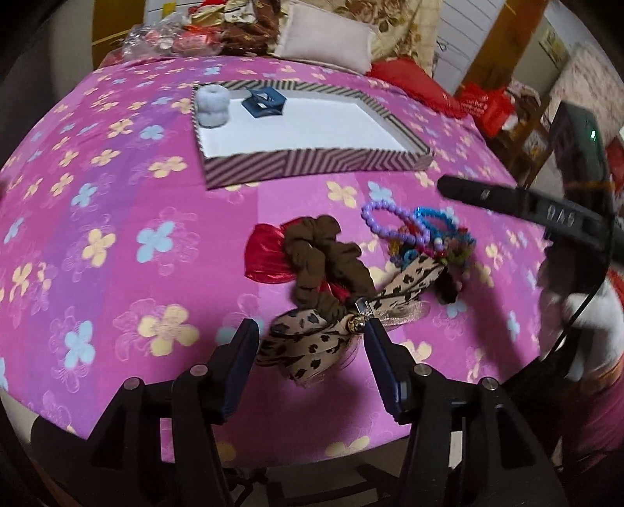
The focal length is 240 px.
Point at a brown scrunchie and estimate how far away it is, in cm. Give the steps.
Pixel: (315, 254)
Endpoints: (305, 217), (343, 316)
Span in the image = √((343 - 305)² + (316 - 217)²) = 106 px
Real span ≈ 7.4 cm
Distance from the camera = focal length × real span / span in the image = 240 × 7.4 / 106 = 16.8 cm
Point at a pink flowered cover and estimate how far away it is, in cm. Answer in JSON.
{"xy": [122, 279], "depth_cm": 14.6}
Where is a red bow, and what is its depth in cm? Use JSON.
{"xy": [267, 265], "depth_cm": 17.7}
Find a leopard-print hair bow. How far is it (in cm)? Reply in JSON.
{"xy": [302, 342], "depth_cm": 13.2}
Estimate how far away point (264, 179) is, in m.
0.234
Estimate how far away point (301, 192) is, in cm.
23.8
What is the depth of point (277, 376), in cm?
14.6
